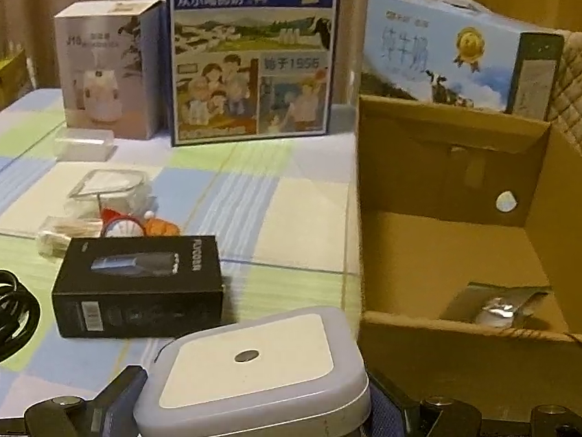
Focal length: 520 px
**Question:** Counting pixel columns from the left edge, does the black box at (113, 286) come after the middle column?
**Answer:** no

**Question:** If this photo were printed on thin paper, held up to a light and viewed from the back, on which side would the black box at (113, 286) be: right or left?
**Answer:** right

